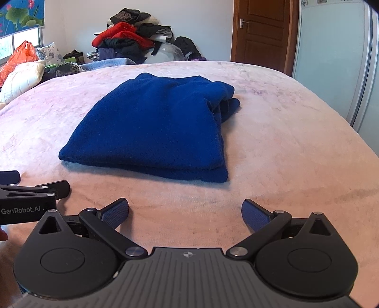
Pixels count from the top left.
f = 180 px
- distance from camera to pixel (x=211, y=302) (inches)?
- 1.4 in, roughly.
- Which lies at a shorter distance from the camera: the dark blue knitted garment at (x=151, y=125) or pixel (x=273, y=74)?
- It looks like the dark blue knitted garment at (x=151, y=125) is nearer.
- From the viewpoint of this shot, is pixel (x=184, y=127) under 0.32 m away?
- Yes
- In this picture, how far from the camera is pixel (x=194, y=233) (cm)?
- Approximately 12.8 cm.
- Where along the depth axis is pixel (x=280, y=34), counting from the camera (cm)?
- Depth: 167.3 cm.
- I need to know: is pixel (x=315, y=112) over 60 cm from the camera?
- No
